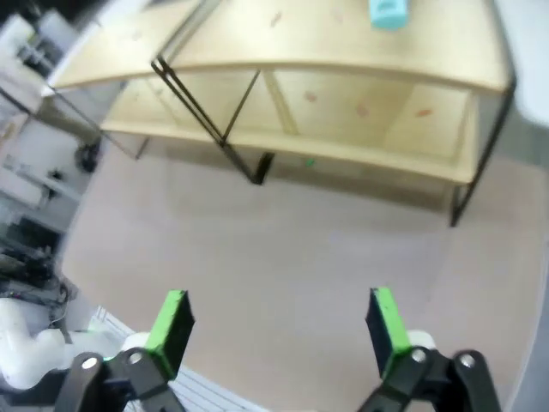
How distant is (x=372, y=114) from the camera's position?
443 mm

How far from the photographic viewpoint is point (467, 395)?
2.66 inches

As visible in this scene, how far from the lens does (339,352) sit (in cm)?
48.2

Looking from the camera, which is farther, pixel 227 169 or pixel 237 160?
pixel 227 169

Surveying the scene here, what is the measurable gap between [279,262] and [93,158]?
2.254 meters

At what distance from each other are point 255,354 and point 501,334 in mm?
439

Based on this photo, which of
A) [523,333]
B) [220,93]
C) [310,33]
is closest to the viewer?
[310,33]

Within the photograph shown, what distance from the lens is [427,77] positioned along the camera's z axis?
23.8 cm

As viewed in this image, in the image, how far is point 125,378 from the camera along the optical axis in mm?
86

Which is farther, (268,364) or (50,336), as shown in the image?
(50,336)

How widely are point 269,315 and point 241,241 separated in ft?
0.525

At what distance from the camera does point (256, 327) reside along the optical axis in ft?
1.796

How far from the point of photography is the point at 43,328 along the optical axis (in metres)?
1.809

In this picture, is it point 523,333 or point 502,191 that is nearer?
point 523,333

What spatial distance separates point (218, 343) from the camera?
0.562m

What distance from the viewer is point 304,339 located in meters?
0.510

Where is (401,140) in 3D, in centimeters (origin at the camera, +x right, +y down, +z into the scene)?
(18.0, -10.2, 41.0)

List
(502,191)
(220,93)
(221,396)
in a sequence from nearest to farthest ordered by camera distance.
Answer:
(502,191), (220,93), (221,396)

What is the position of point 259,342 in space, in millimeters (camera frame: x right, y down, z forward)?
(-28, 238, 536)

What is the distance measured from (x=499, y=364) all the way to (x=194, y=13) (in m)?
0.734

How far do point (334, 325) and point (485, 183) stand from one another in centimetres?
38.6

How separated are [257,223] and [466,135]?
1.367 feet

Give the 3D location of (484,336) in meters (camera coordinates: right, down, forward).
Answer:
(0.345, 0.204, 0.401)
